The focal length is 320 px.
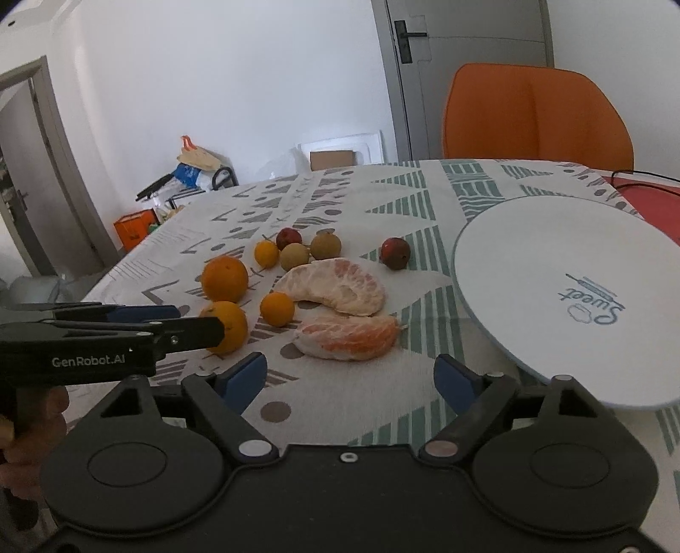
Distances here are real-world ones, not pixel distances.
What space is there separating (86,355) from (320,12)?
1729 mm

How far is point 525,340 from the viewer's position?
158 millimetres

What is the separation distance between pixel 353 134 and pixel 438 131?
1.455 feet

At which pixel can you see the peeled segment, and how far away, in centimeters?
[348,336], 18.2 centimeters

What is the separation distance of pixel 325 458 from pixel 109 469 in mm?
44

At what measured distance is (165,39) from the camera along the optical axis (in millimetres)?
1267

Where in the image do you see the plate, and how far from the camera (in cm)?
(570, 293), 18.6 cm

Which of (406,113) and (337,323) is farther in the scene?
(406,113)

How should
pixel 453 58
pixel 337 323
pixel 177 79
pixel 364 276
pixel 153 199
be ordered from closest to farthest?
pixel 337 323 < pixel 364 276 < pixel 453 58 < pixel 177 79 < pixel 153 199

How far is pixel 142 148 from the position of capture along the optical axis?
1760 millimetres

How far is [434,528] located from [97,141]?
289.2 centimetres

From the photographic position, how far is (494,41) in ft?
3.539

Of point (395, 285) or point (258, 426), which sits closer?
point (258, 426)

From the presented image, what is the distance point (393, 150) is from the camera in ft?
5.131

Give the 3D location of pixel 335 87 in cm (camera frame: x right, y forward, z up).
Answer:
(-7.1, 140.8, 98.8)

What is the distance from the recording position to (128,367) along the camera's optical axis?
10.7 centimetres

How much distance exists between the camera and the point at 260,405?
0.568 feet

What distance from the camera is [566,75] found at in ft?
1.634

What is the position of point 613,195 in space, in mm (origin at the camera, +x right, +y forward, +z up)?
(305, 261, 99)
